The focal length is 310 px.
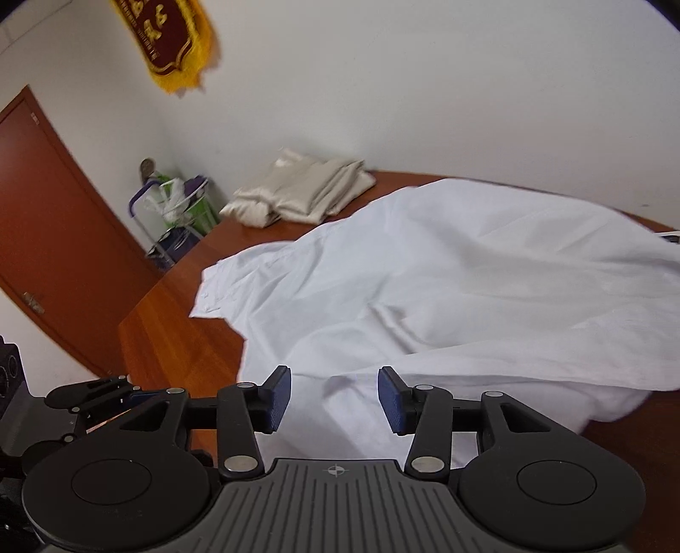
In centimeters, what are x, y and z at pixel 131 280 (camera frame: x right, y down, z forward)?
(-140.2, -11.4, 184.3)

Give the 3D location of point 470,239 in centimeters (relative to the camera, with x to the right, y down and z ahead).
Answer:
(16.8, -7.5, 38.7)

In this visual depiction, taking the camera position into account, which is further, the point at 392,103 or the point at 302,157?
the point at 302,157

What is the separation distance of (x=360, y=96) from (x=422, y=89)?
146 millimetres

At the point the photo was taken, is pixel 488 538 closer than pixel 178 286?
Yes

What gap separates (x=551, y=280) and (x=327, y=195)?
1.545 feet

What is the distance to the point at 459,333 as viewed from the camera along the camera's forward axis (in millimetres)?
321

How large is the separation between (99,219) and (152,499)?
222.4cm

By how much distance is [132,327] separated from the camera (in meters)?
0.688

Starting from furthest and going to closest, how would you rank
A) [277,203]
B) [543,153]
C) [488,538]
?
1. [277,203]
2. [543,153]
3. [488,538]

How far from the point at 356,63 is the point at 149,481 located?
642 mm

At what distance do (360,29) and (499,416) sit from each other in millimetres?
596

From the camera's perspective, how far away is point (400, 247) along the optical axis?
45.1 cm

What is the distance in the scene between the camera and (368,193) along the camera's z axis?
63.9cm

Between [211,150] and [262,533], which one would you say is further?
[211,150]

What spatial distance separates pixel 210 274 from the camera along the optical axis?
64.1 cm

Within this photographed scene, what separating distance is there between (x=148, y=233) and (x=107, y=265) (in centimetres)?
51.8

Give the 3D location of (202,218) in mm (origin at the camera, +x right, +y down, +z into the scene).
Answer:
(-776, -447, 1672)

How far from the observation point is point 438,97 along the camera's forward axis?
0.439 metres

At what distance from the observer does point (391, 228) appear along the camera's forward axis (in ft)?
1.553

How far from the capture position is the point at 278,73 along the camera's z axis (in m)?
0.616

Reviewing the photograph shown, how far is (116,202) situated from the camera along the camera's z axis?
5.380 feet

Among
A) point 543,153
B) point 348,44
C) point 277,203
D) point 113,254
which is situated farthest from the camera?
point 113,254
